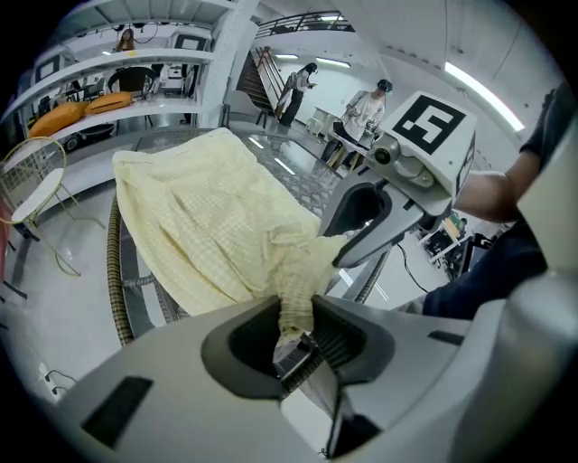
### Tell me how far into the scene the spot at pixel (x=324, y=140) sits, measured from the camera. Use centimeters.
337.9 cm

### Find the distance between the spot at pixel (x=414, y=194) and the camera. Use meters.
0.099 m

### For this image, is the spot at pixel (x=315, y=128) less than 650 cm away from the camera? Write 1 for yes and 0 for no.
1

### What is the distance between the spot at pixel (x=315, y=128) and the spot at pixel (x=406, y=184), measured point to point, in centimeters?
430.8 cm

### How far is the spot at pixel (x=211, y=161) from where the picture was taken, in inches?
8.5 in

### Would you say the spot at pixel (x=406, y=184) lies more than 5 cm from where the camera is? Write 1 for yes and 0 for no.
1

